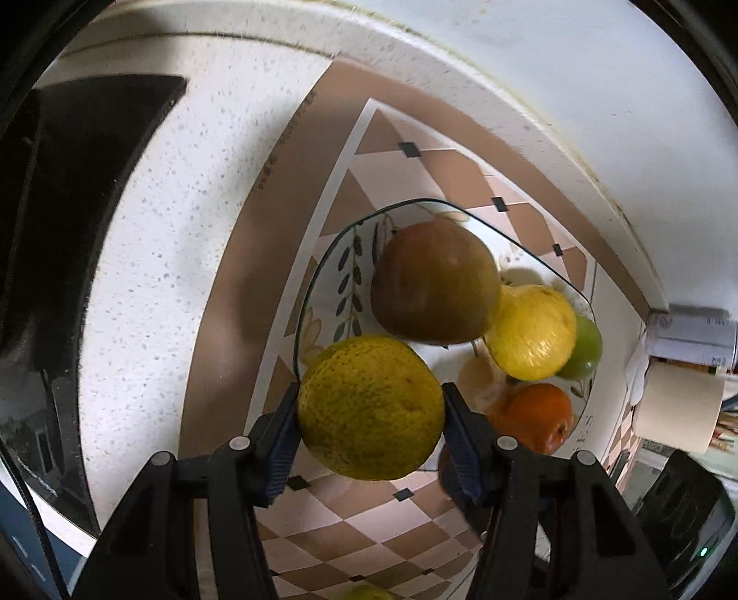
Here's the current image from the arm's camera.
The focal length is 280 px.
Operator: How much is the distance from the point at (219, 396) to the point at (566, 278) in centimeters? Just the number.
Robot: 30.7
Operator: Checking: how far is the point at (249, 459) from my camera right now in centimeters? Just the number.
Robot: 6.9
Operator: Guess how far the point at (302, 504) is from the lens. Answer in centimeters. Just the number.
Robot: 16.2
Operator: Distance to the point at (566, 278) exceeds distance to the point at (219, 396) by how much in centimeters? Just the number.
Robot: 8.7
